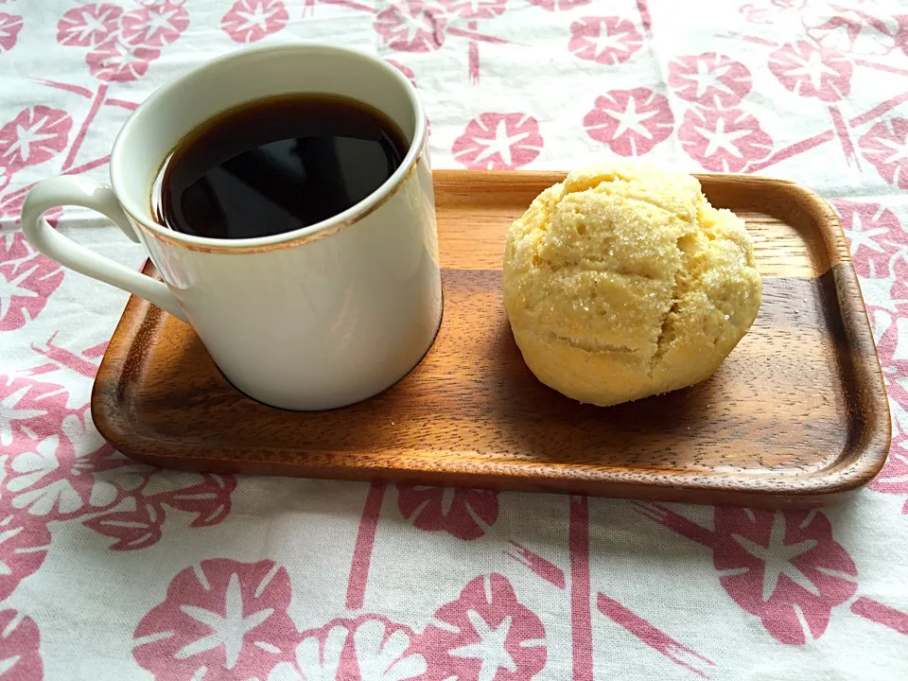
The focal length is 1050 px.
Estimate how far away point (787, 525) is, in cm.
28.4
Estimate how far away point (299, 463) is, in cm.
29.4
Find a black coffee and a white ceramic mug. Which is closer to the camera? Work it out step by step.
Black coffee: pixel (277, 166), depth: about 30.1 cm
White ceramic mug: pixel (288, 279), depth: about 26.7 cm
Comparison: 26.7 < 30.1
Closer: white ceramic mug
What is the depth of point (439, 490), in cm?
29.9
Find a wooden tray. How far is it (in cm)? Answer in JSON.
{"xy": [529, 427], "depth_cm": 29.6}
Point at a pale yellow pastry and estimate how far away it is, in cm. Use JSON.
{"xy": [628, 284], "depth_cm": 27.8}
